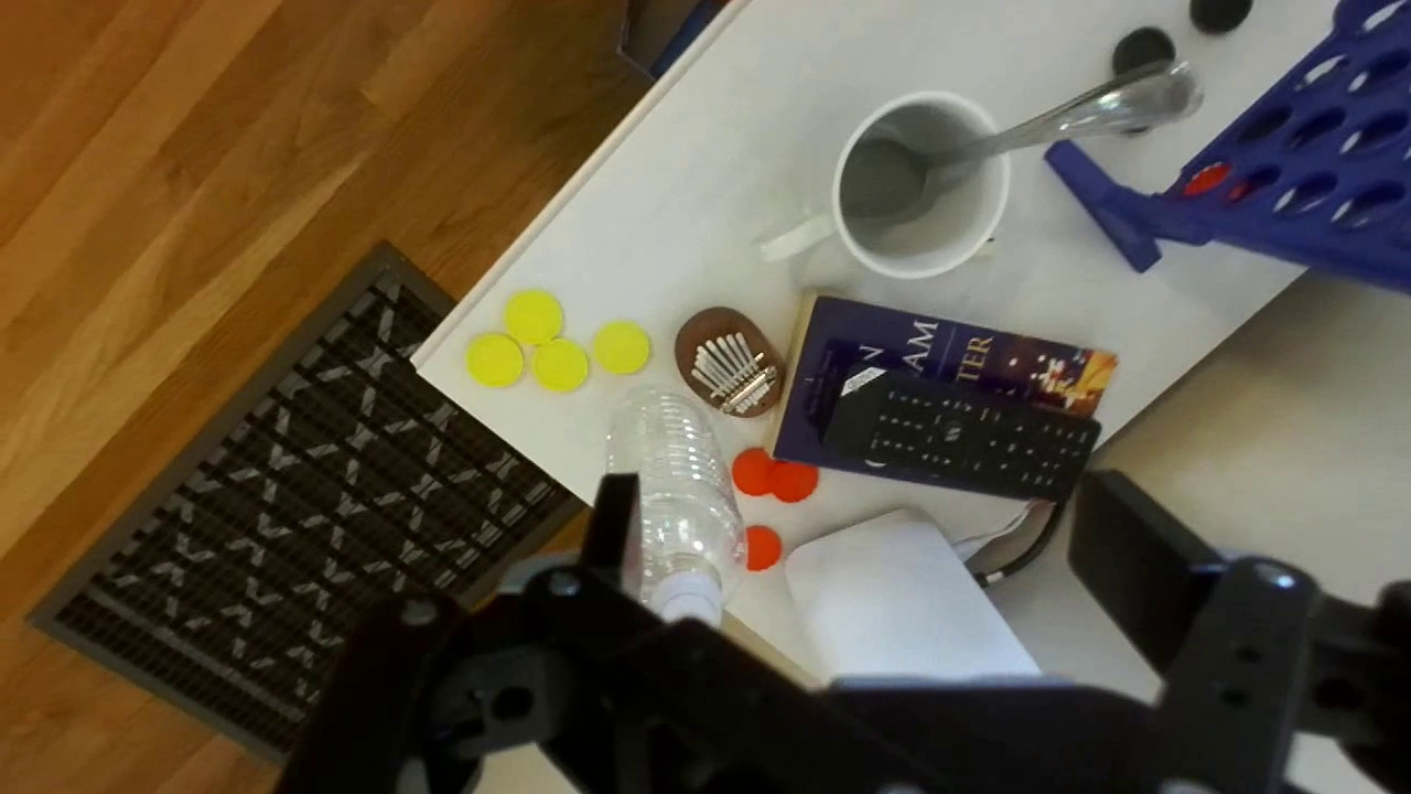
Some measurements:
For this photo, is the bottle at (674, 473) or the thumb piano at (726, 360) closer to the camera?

the bottle

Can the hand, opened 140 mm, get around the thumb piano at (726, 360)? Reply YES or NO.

YES

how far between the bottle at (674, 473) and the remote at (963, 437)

185 mm or so.

